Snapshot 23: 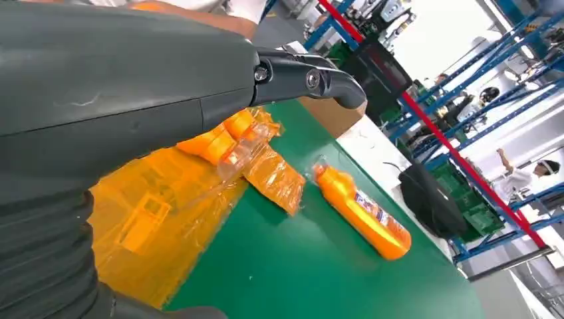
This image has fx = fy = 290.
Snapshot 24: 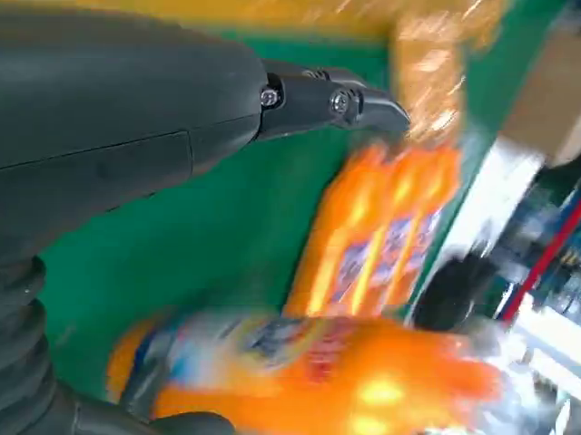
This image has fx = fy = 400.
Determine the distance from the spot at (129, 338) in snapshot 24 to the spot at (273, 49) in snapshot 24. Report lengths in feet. 0.9 ft
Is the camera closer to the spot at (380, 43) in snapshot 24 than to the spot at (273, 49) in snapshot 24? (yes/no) no
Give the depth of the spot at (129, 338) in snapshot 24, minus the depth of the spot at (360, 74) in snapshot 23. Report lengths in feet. -6.2 ft
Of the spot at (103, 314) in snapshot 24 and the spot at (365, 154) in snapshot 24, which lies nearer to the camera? the spot at (103, 314) in snapshot 24
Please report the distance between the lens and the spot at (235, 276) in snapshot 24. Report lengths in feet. 1.4 ft
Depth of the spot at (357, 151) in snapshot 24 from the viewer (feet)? 1.5 ft
